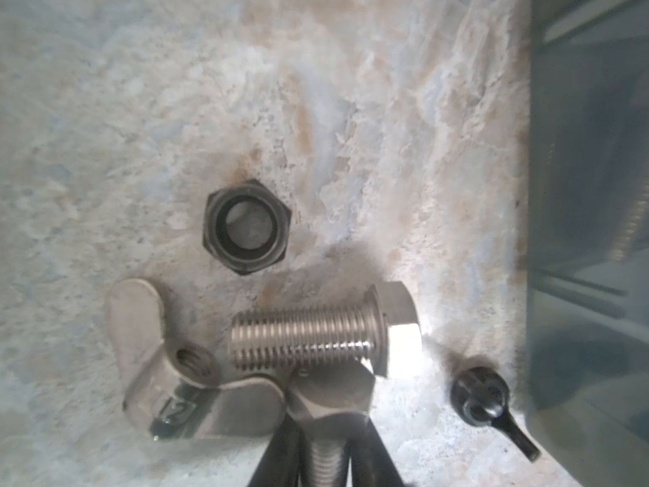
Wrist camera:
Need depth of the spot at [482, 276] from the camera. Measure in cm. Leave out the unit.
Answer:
10.0
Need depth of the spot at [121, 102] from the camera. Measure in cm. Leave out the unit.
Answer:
7.2
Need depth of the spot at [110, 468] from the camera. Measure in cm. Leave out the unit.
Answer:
8.4
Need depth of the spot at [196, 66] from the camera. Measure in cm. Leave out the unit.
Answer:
7.4
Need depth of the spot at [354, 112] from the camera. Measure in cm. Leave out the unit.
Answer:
8.3
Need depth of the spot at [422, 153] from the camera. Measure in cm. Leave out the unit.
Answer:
8.9
